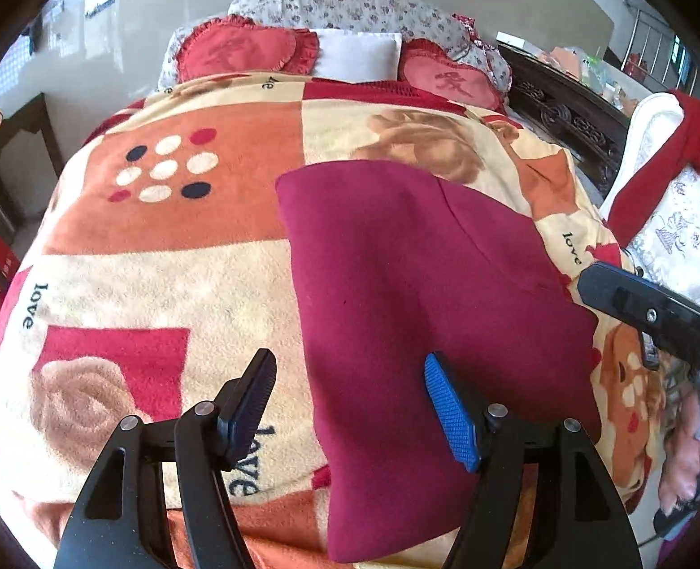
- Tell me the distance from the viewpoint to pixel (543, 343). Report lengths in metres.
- approximately 0.128 m
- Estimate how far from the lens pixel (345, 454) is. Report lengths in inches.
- approximately 4.1 in
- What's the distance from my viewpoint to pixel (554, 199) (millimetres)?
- approximately 336 mm
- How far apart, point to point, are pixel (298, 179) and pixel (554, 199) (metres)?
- approximately 0.394 m
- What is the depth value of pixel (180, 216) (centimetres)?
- approximately 23.5 cm
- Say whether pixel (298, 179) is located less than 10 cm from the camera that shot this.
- nope
